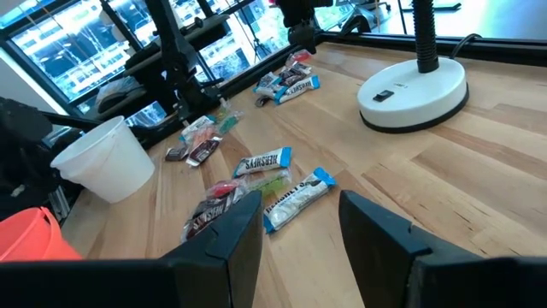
Prompt: Robot self-check: advance 10 cm in gripper direction; still short of the blue bar at (297, 198)? True or false?
Response: True

